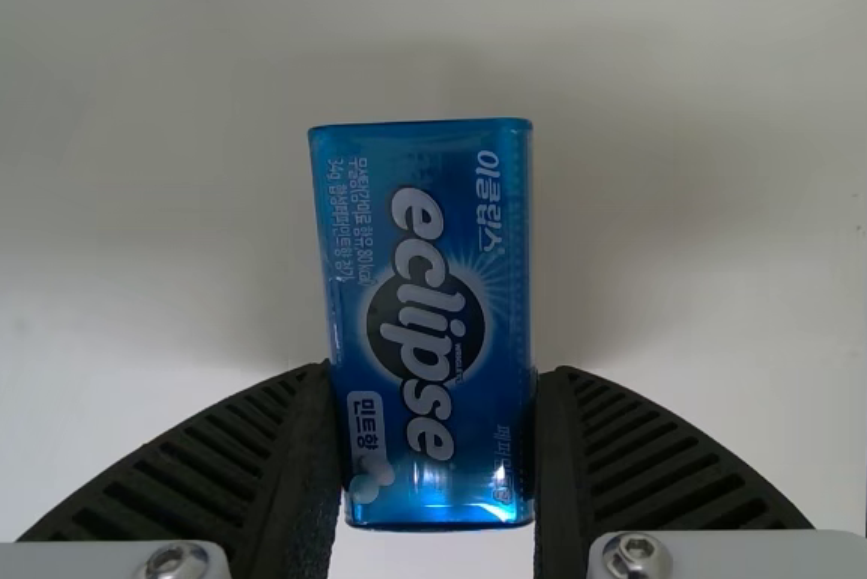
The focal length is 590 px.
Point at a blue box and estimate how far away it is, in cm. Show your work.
Position in the image: (422, 202)
Opposite edges: (418, 121), (435, 529)
Size in pixels = √((435 - 418)² + (529 - 121)²) = 408 px
Actual size ≈ 7.2 cm
Distance from the camera = focal length · actual size / size in pixels = 590 · 7.2 / 408 = 10.4 cm
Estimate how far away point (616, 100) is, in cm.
14.4
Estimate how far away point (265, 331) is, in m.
0.147
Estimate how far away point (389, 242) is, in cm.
10.0
